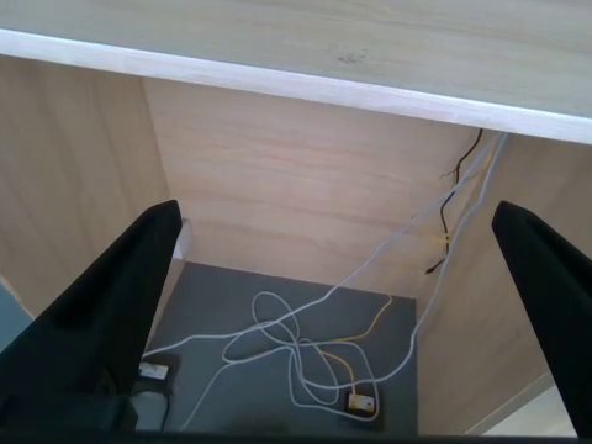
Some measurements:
Prompt: How much more depth does the spot at pixel [470, 139] have than the spot at pixel [95, 104]? Tell me briefly.
Response: 16.1 cm behind.

Prompt: How much more depth does the spot at pixel [427, 136] have than the spot at pixel [142, 246]? Tell me briefly.
Response: 72.9 cm behind.

Prompt: How much more depth does the spot at pixel [364, 313] have than the spot at pixel [431, 189]? Tell me briefly.
Response: 26.6 cm behind.

Prompt: Could you estimate how far the spot at pixel [139, 90] is from the camera? Tell me briefly.
Response: Depth: 82.4 cm.

Prompt: Not the pixel distance, the real one: how far is the spot at pixel [364, 313] from the spot at pixel [470, 139]? Tell me briefly.
Response: Looks like 59.6 cm.

